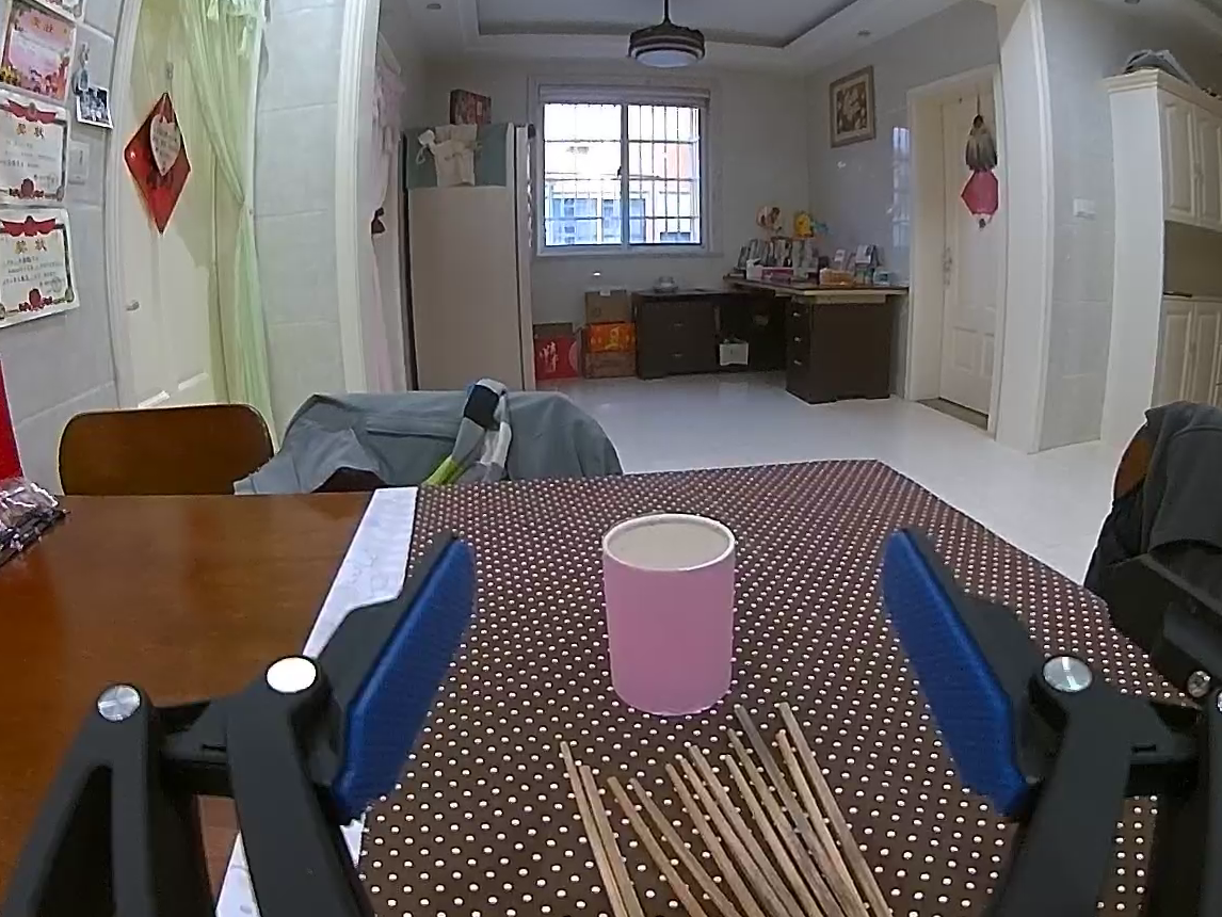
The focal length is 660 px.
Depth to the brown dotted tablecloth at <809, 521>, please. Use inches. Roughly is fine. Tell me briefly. Looks like 25 in.
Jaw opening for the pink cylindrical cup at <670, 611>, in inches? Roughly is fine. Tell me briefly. Something like 3 in.
